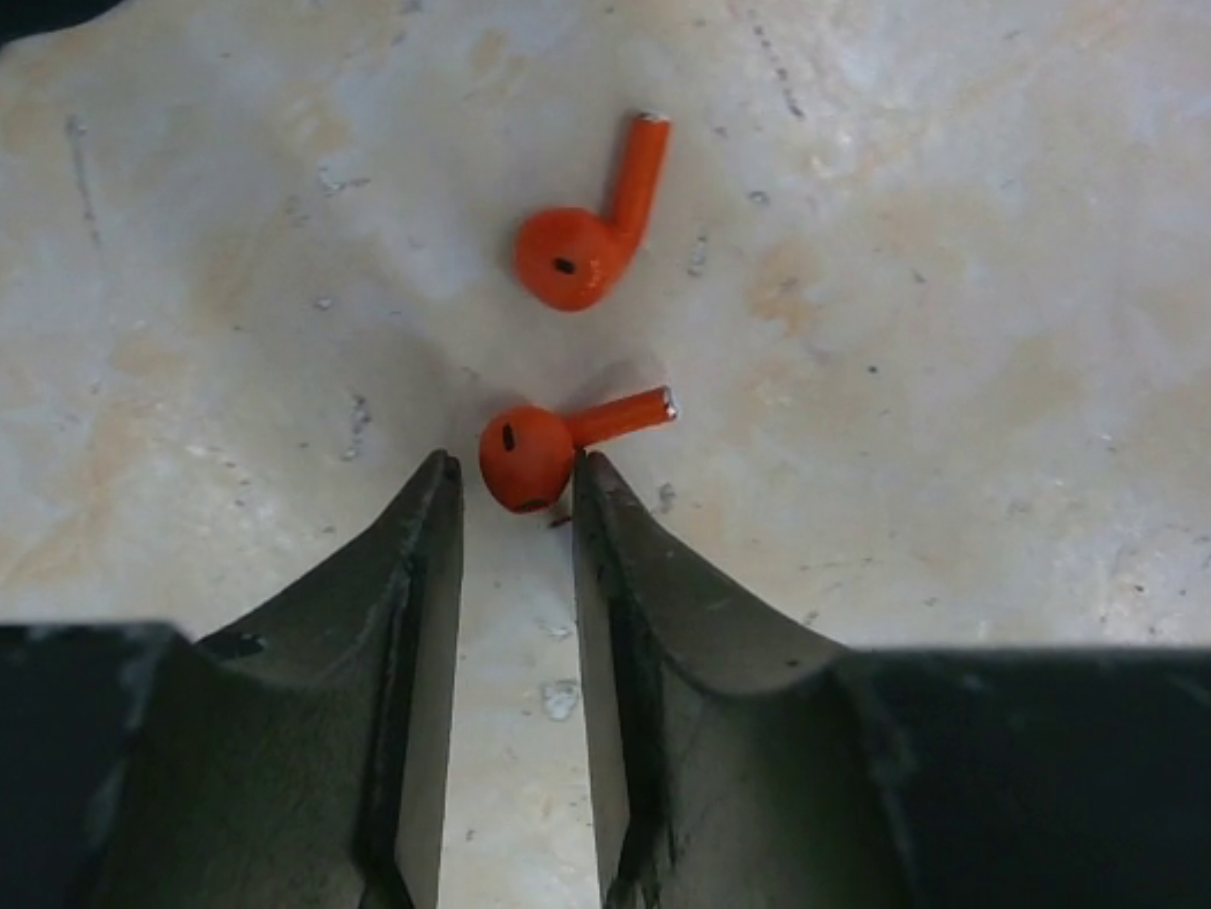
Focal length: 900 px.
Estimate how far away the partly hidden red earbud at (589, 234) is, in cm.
13.6
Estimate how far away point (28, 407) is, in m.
0.146
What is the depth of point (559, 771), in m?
0.172
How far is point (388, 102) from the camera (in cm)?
13.5
